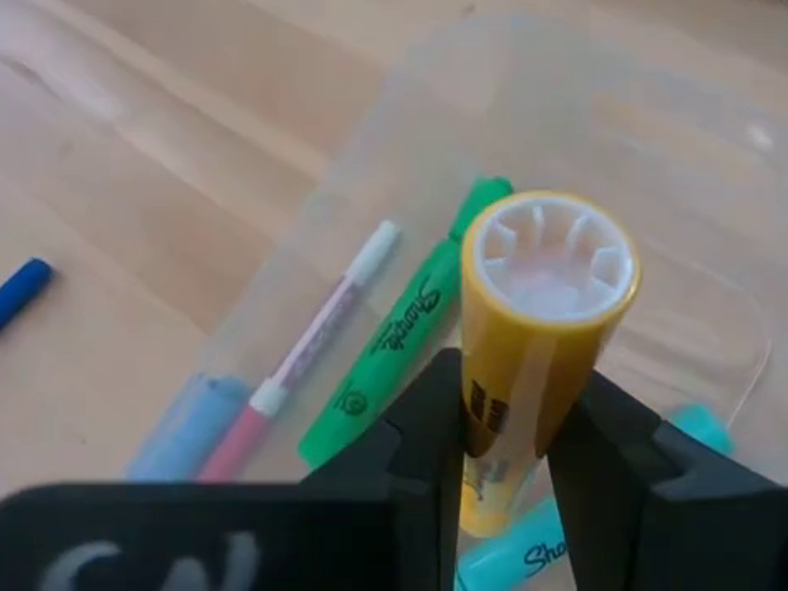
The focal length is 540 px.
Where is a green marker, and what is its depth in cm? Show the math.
Location: (415, 317)
Edges: (390, 311), (430, 338)
Span in pixels = sqrt((430 - 390)^2 + (338 - 311)^2) = 48 px
Actual span ≈ 1.8 cm
Depth = focal length * actual span / span in pixels = 540 * 1.8 / 48 = 20.2 cm
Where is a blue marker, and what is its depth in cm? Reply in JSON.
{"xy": [515, 556], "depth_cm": 17.4}
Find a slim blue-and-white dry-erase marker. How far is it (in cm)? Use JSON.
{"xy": [29, 281], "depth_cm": 26.3}
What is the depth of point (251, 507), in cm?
3.5
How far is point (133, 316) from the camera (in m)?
0.250
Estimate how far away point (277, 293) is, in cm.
23.7
